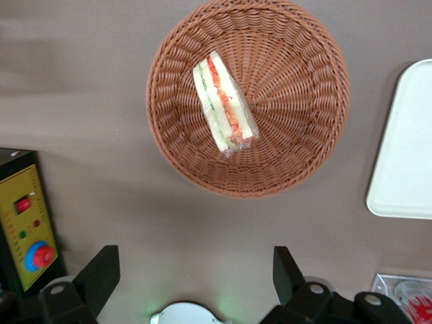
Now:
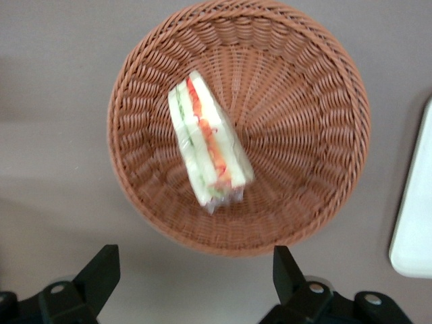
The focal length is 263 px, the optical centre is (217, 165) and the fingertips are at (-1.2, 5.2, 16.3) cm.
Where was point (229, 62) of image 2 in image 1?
[240, 43]
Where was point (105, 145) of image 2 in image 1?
[143, 110]
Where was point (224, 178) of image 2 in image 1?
[237, 132]
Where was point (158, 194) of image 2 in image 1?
[184, 150]
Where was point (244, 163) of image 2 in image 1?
[251, 123]
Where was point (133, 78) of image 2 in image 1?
[166, 57]
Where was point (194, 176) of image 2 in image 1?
[215, 131]
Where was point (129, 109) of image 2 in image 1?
[162, 82]
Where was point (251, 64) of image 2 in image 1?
[258, 45]
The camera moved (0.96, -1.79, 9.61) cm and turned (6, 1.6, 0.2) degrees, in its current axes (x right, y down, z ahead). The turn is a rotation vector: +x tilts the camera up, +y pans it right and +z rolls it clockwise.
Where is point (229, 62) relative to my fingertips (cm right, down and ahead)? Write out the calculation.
Same point in image 1: (240, 43)
Lens distortion: small
With the camera's turn undone = (240, 43) rotated by (-6, -1.6, -0.2) degrees = (231, 75)
Shift in y = 75 − 62 = 13 px
Pixels from centre = 75 − 165 = -90 px
Depth = (focal length × move down − pixels from centre × move ahead) ÷ shift = (263 × (-1.79) − (-90) × 9.61) ÷ 13 = (-470.77 − (-864.9)) ÷ 13 = 394.13 ÷ 13 = 30.3 cm
Right of the camera ≈ 1.3 cm
Down from the camera ≈ -12.0 cm
From the fingertips = (right, down, depth) − fingertips = (1.3, -12.0, 30.3) − (-1.2, 5.2, 16.3) = (2.5, -17.2, 14.0) cm
Between the fingers? no
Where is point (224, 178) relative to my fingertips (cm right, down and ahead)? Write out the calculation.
Same point in image 1: (237, 132)
Lens distortion: small
With the camera's turn undone = (237, 132) rotated by (-6, -1.6, -0.2) degrees = (229, 160)
Shift in y = 160 − 178 = -18 px
Pixels from centre = 160 − 165 = -5 px
Depth = (focal length × move down − pixels from centre × move ahead) ÷ shift = (263 × (-1.79) − (-5) × 9.61) ÷ (-18) = (-470.77 − (-48.05)) ÷ (-18) = -422.72 ÷ (-18) = 23.5 cm
Right of the camera = (x − centre x) × depth ÷ focal length = (224 − 217) × 23.5 ÷ 263 = 0.6 cm
Down from the camera = (y − centre y) × depth ÷ focal length = (178 − 165) × 23.5 ÷ 263 = 1.2 cm
From the fingertips = (right, down, depth) − fingertips = (0.6, 1.2, 23.5) − (-1.2, 5.2, 16.3) = (1.8, -4.0, 7.2) cm
Between the fingers? no
